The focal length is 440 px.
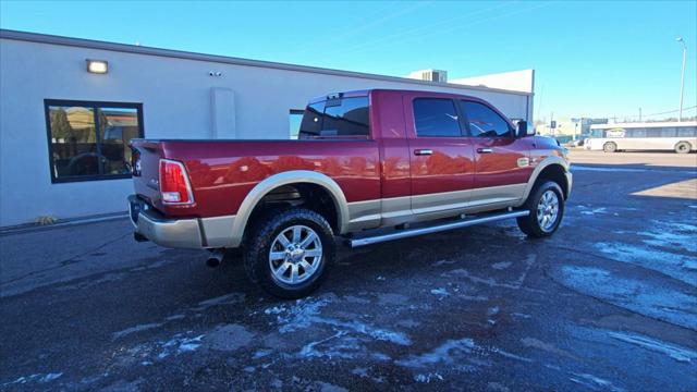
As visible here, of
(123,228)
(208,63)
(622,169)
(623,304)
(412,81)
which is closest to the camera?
(623,304)

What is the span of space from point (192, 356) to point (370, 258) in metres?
2.79

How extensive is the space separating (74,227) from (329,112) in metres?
5.33

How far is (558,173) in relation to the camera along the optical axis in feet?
22.0

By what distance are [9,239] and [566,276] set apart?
804 cm

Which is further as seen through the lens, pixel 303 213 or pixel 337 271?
pixel 337 271

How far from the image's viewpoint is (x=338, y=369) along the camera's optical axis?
2.95 meters

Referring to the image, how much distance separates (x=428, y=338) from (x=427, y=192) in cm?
201

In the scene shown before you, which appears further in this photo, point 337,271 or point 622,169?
point 622,169

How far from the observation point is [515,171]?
595 cm

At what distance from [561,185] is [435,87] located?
366 inches

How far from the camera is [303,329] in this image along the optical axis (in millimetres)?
3568

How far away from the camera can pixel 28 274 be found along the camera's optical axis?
512 cm

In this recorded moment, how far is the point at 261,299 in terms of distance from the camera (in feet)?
13.8

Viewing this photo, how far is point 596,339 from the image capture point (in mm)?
3355

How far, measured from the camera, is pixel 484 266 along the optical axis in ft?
17.0

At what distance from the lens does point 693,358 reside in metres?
3.07

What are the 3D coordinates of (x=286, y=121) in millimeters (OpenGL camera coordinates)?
(-1560, 1892, -11133)

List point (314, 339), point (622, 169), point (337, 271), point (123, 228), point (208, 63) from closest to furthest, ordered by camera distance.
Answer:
point (314, 339) < point (337, 271) < point (123, 228) < point (208, 63) < point (622, 169)

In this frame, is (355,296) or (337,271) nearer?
(355,296)

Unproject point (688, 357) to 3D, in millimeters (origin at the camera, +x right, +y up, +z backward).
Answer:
(2388, -1135, -3080)

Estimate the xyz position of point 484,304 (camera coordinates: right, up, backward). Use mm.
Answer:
(1245, -995, -4031)

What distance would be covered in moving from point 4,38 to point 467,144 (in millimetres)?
7967
